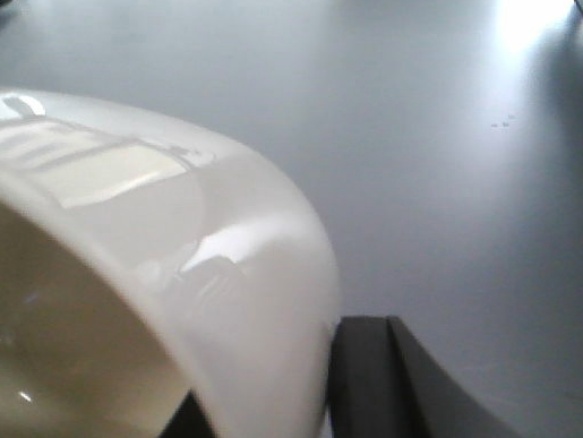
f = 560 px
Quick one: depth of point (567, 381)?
44.6 in from the camera.
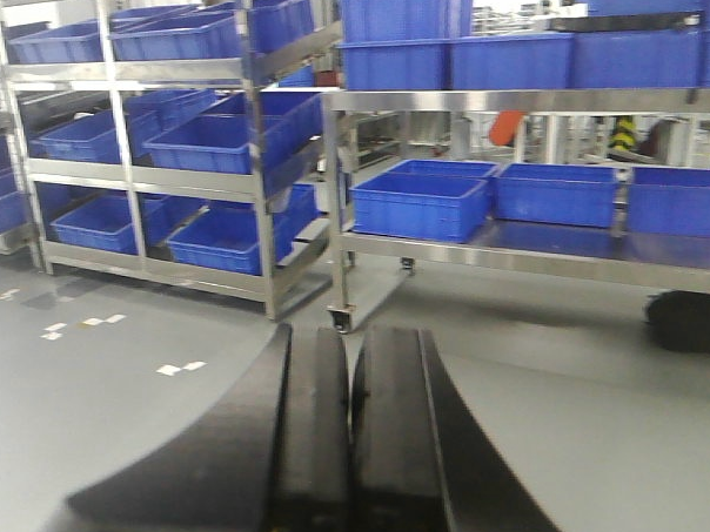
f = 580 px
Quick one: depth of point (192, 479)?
2.7 in from the camera.
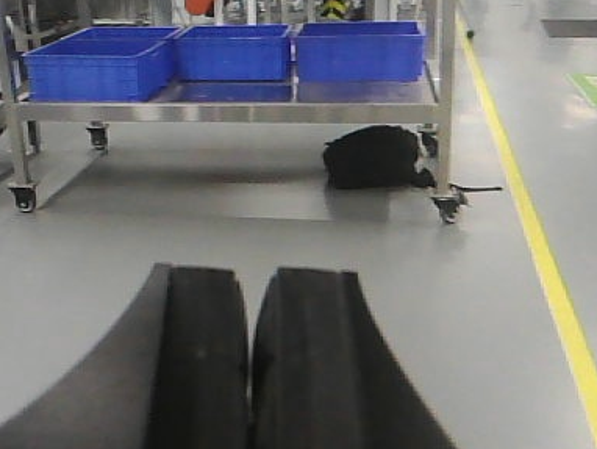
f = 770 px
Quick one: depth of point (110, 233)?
91.8 in from the camera.
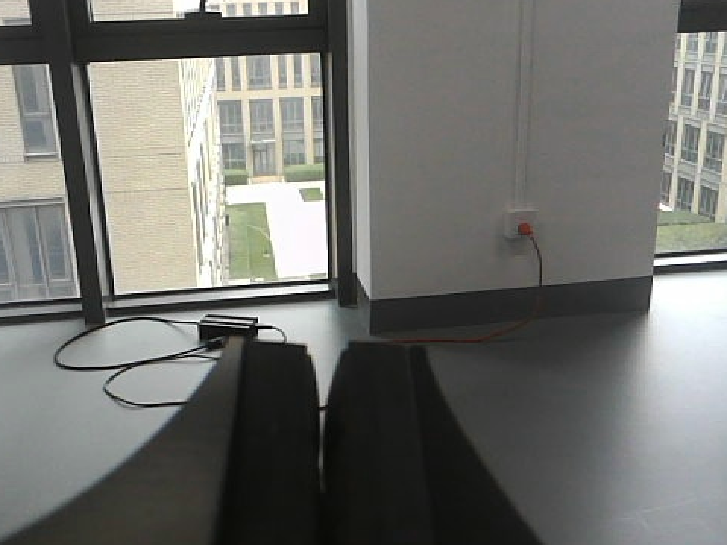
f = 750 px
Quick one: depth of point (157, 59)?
85.6 in from the camera.
